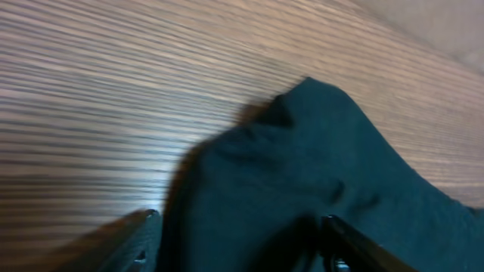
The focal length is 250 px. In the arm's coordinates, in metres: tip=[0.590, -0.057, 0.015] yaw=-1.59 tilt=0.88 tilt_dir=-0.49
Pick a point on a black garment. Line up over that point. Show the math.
Black garment: pixel (306, 165)
Spot straight below the gripper: (220, 221)
Gap right in the image ~ 0.051 m
Gap up in the image ~ 0.030 m
Image right, in the arm's axes = (cos(yaw), sin(yaw)) = (cos(-1.59), sin(-1.59)) = (-0.019, -1.000)
Image up, in the arm's axes = (-sin(yaw), cos(yaw)) = (1.000, -0.019)
Move = gap right * image right + gap up * image up = 0.051 * (-0.019, -1.000) + 0.030 * (1.000, -0.019) = (0.029, -0.052) m
New position = tip + move = (0.590, -0.057) + (0.029, -0.052) = (0.619, -0.109) m
Length of the move = sqrt(0.029**2 + (-0.052)**2) = 0.060 m
Already lined up (within 0.02 m)? 0.060 >= 0.02, so no
